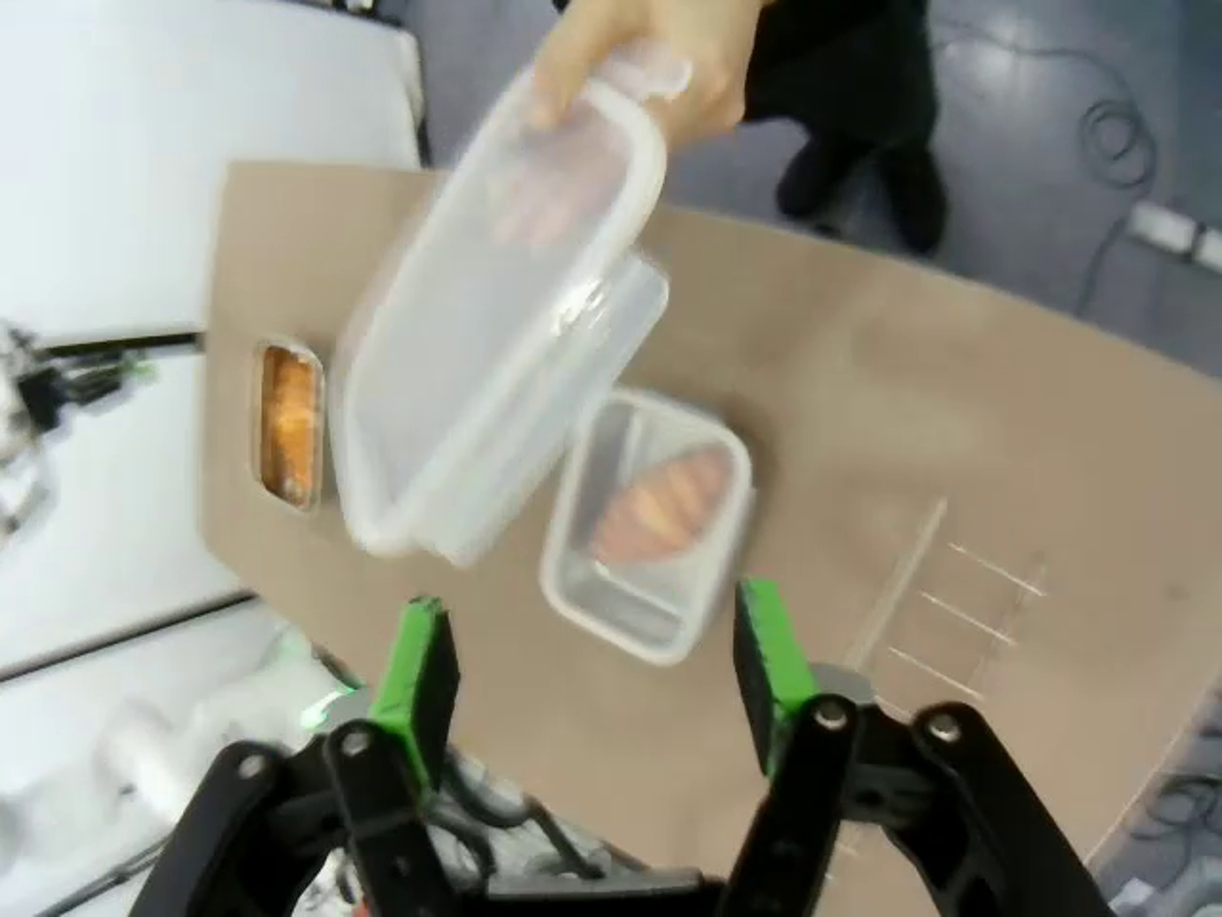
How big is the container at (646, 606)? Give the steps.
True size ≈ 20.4 cm
Edge pixels: (613, 642), (681, 403)
Size in the image = √((681 − 613)² + (642 − 403)²) = 248 px
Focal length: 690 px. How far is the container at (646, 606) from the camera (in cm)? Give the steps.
Depth = focal length × true size / size in the image = 690 × 20.4 / 248 = 56.8 cm
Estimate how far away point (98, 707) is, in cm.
143.8
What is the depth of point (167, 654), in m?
1.62
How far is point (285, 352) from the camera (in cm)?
75.7
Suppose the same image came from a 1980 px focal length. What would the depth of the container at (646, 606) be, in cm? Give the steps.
Depth = focal length × true size / size in the image = 1980 × 20.4 / 248 = 162.9 cm
